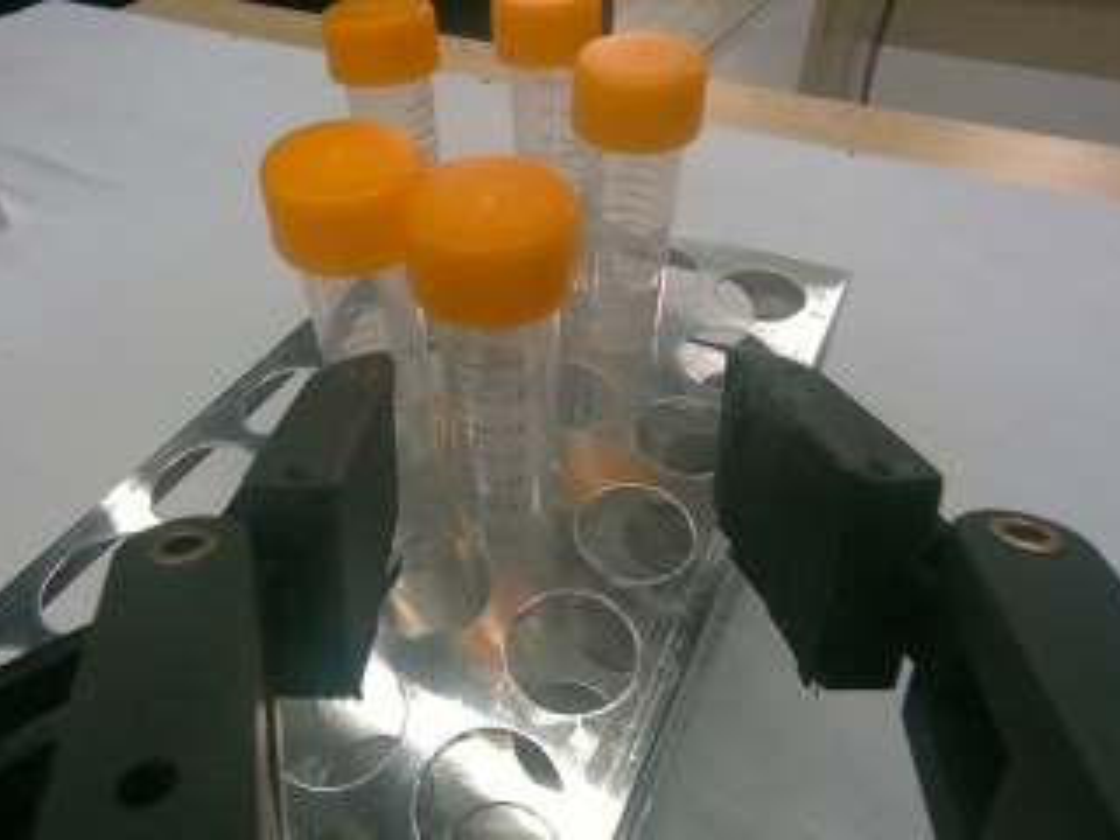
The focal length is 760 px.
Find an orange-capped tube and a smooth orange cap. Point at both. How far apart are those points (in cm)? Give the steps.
Orange-capped tube: pixel (491, 211), depth ≈ 8.5 cm
Smooth orange cap: pixel (642, 68), depth ≈ 11.5 cm
Gap in the image plane ≈ 3.7 cm
Depth gap = 11.5 - 8.5 = 3.0 cm
Straight-line distance = √(gap in the image plane² + depth gap²) = √(3.7² + 3.0²) = 4.8 cm
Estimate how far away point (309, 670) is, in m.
0.08
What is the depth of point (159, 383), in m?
0.27
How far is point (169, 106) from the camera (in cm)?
43.5
